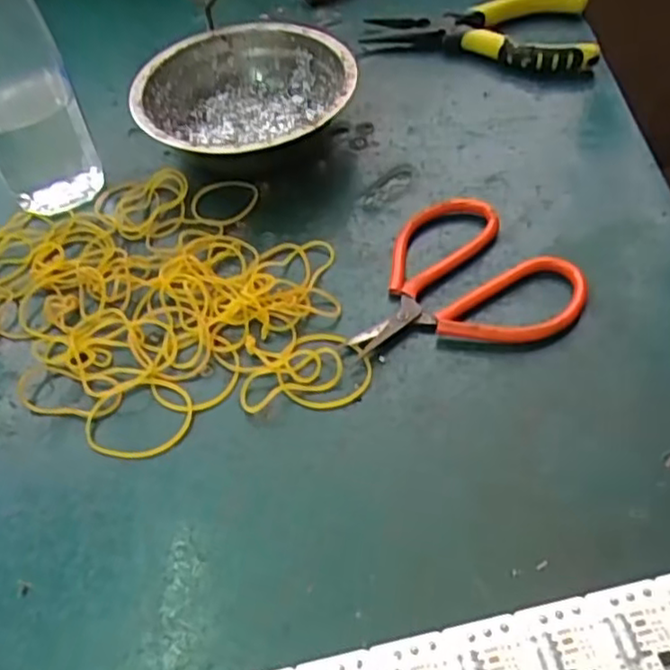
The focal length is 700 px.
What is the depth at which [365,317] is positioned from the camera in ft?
1.079

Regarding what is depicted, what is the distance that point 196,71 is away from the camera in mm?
422

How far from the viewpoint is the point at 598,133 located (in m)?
0.398

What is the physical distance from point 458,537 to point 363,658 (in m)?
0.056

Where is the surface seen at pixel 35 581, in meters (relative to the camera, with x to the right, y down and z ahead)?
(-0.113, 0.093, 0.263)

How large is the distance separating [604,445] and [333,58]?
0.858 ft

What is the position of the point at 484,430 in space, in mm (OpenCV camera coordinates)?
(62, 39, 291)

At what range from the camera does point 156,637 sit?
24.8cm

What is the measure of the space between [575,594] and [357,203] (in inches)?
8.68

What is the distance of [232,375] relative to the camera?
0.317m

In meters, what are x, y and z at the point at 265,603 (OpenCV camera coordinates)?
(-0.025, 0.097, 0.254)

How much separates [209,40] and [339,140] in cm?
10.3

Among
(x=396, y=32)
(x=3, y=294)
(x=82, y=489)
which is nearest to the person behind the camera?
(x=82, y=489)

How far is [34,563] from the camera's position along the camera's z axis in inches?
10.51

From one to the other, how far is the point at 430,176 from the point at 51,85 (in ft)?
0.698

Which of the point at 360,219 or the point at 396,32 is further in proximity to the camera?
the point at 396,32

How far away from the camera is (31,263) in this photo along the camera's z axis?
361 millimetres

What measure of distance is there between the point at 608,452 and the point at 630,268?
0.335 ft

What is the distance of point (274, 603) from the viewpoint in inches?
9.97

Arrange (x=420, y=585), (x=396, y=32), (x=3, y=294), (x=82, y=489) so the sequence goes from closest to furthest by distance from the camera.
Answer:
1. (x=420, y=585)
2. (x=82, y=489)
3. (x=3, y=294)
4. (x=396, y=32)

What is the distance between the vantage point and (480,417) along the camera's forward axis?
11.59 inches

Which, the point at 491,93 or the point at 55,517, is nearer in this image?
the point at 55,517

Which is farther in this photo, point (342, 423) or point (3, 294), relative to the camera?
point (3, 294)
